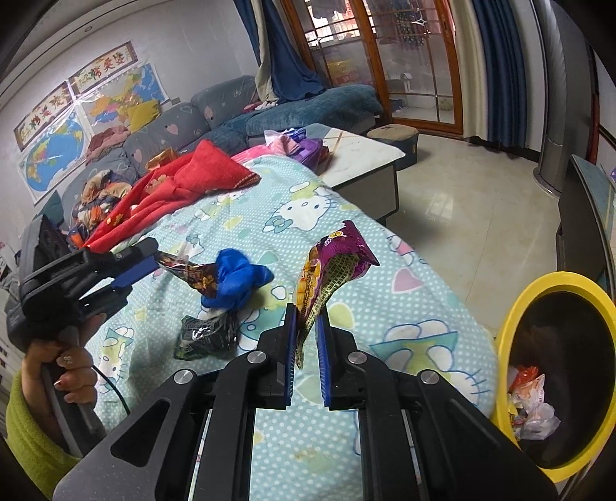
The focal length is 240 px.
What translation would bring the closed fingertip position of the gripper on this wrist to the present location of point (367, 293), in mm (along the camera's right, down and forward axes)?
(53, -1, 75)

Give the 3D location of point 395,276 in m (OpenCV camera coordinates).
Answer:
(0.082, 0.022, 0.207)

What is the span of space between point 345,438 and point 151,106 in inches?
120.01

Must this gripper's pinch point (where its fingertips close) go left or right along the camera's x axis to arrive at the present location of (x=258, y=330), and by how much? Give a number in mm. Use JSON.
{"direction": "left", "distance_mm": 45}

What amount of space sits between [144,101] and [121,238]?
8.446 ft

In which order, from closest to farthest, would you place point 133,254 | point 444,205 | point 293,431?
point 293,431 < point 133,254 < point 444,205

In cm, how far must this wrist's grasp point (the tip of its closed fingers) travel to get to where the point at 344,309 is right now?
8.1

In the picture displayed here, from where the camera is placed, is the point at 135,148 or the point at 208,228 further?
the point at 135,148

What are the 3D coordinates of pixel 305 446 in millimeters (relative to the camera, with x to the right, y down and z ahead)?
(-1, 132, 122)

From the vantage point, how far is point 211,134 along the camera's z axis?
6.488 feet

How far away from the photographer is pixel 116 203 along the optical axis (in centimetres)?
141.5

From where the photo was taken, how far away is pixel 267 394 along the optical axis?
0.065 meters

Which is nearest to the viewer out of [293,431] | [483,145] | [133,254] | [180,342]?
[293,431]

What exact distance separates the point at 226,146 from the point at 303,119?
822 mm

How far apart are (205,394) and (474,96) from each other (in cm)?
198.2

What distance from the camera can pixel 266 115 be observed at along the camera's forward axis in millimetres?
1707

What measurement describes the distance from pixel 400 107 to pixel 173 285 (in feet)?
7.990

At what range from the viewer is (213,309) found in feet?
0.803

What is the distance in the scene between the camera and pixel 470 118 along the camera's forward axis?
1230 mm

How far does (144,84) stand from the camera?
5.550ft

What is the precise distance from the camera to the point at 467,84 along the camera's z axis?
103.8 cm

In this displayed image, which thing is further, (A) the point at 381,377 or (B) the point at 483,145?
(B) the point at 483,145

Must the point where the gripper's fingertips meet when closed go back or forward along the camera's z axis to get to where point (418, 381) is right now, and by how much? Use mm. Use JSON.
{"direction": "back", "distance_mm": 66}

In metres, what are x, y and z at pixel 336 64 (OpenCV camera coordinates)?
(0.323, -1.986, 1.891)

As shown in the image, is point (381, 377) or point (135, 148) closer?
point (381, 377)

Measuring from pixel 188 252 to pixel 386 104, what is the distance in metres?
2.326

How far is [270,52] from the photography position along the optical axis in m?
1.751
